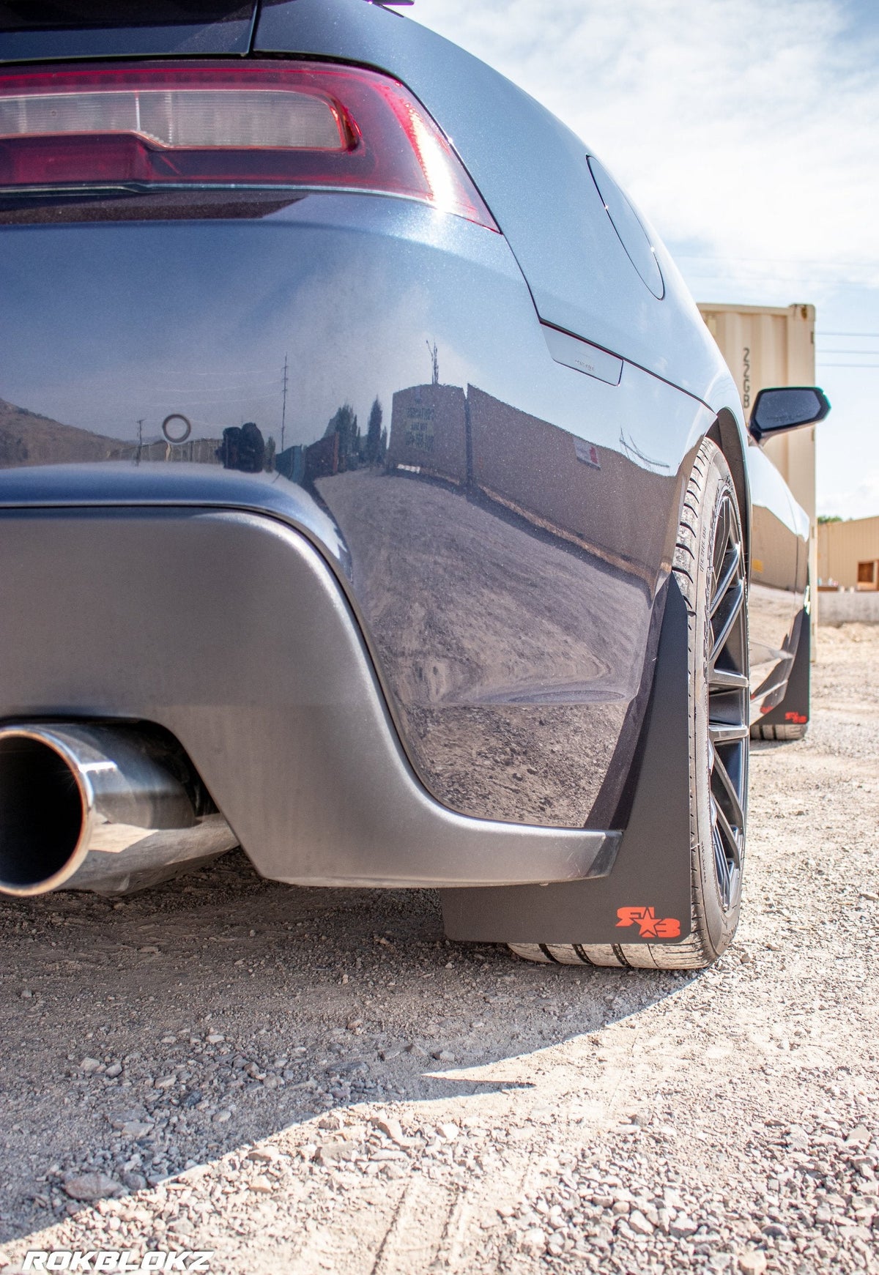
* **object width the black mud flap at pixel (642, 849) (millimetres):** 371
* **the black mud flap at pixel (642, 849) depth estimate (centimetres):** 202
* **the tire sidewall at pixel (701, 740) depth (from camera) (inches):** 82
